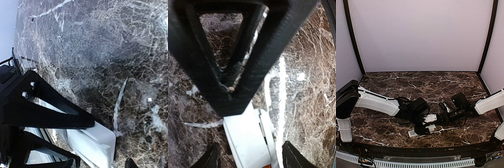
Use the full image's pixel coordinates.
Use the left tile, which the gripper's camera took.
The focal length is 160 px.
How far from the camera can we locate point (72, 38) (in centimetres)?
17.3

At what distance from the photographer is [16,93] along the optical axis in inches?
4.46

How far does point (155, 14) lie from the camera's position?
8.3 cm

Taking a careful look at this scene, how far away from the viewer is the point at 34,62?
0.32 metres

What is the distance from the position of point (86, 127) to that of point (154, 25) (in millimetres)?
96

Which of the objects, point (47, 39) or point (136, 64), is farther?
point (47, 39)

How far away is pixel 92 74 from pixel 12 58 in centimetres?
57.1

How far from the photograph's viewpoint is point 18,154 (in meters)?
0.14

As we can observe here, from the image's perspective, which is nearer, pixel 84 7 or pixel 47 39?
pixel 84 7

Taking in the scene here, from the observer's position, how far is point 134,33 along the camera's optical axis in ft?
0.33

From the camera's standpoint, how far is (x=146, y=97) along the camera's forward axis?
0.10 meters

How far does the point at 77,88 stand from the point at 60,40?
7.1 centimetres

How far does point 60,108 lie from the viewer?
0.14 meters

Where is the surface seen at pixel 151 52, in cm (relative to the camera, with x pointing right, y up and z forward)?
(4.2, 2.0, 9.0)

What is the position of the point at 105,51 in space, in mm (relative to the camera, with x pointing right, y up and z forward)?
(18, 27, 127)

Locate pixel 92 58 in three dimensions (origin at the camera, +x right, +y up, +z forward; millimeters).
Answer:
(7, 24, 144)

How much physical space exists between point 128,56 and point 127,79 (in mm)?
17

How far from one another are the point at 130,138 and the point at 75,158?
2.82 inches

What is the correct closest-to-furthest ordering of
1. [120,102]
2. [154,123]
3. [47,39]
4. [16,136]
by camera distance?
[154,123] < [120,102] < [16,136] < [47,39]

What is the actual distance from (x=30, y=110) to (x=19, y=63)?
1.438ft

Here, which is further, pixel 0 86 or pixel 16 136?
pixel 16 136

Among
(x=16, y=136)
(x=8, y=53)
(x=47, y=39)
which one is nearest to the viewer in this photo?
(x=16, y=136)

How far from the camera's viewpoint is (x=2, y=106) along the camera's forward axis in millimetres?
96
